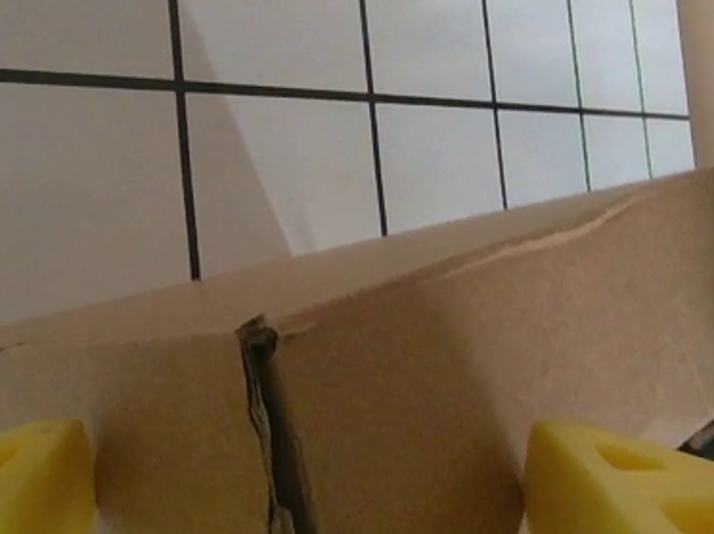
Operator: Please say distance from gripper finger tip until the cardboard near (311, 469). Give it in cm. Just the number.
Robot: 2.0
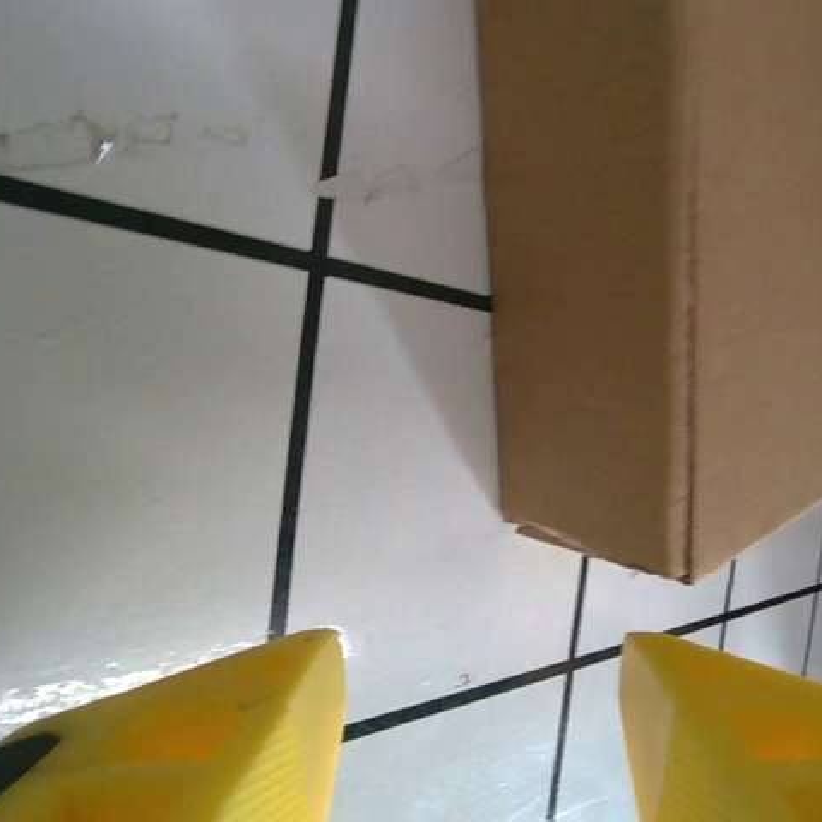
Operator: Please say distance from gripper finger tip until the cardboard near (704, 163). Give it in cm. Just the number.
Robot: 9.5
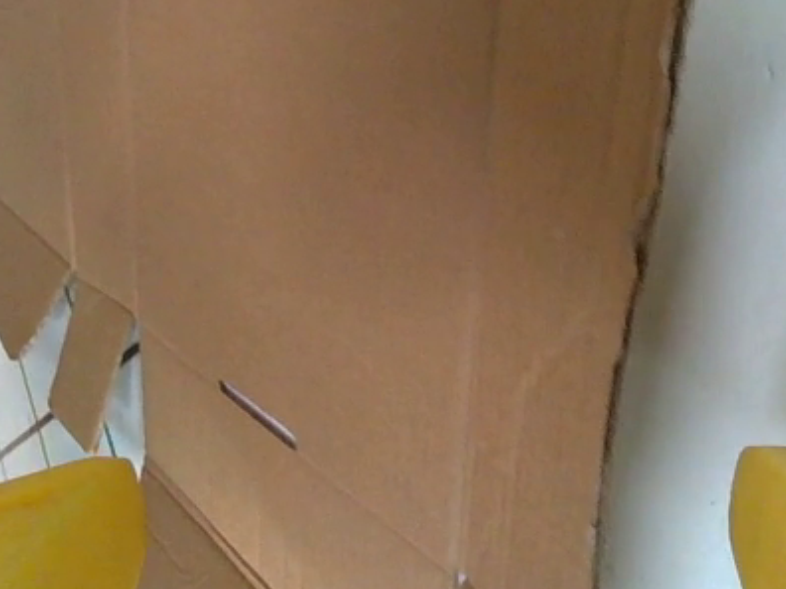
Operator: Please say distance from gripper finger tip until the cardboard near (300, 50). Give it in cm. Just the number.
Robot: 10.8
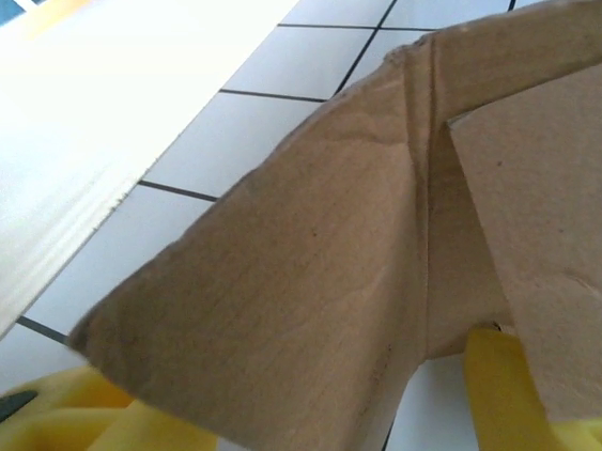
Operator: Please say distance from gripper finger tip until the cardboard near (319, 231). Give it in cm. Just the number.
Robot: 4.0
